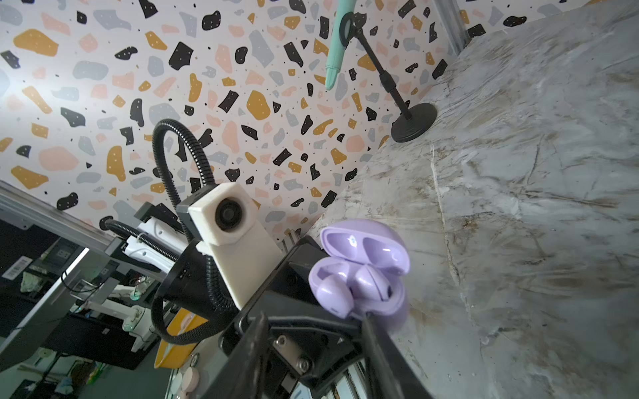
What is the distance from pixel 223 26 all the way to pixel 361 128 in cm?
42.2

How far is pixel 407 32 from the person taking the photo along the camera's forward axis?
0.623 m

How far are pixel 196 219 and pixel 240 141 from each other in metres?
0.488

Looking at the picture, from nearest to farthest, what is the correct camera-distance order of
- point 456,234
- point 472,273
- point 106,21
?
point 472,273
point 456,234
point 106,21

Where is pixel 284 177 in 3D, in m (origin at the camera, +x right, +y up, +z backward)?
(-0.088, 0.055, -0.650)

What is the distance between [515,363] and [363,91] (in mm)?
610

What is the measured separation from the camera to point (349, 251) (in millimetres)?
117

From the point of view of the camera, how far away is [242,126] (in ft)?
1.901

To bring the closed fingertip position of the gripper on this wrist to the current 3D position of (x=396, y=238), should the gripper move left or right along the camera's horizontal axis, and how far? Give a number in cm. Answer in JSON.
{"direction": "right", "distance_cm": 3.8}

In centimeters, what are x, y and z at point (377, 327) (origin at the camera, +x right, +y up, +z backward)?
(2.3, -4.4, -8.2)

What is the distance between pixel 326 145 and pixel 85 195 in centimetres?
59.7

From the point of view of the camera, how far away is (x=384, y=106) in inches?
26.50

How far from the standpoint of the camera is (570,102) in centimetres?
33.7

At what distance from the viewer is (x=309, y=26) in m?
0.556

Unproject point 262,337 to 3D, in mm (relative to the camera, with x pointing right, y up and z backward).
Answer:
(-20, -50, -84)

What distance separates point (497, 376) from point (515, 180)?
0.245m

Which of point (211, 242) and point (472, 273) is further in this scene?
point (472, 273)

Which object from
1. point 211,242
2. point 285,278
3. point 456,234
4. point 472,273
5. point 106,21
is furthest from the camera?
point 106,21

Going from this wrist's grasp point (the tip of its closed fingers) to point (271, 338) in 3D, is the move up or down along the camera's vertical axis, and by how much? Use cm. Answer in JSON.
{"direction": "down", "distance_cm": 3.1}

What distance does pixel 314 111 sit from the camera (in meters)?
0.620

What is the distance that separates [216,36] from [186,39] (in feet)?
0.209

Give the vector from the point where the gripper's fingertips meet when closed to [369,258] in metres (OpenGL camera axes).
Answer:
(0.028, 0.022, -0.015)

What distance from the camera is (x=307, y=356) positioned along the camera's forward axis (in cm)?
14.2

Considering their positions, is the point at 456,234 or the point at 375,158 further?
the point at 375,158

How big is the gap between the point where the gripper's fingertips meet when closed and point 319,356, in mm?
61

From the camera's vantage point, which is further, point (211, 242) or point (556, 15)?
point (556, 15)

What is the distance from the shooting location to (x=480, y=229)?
1.056ft
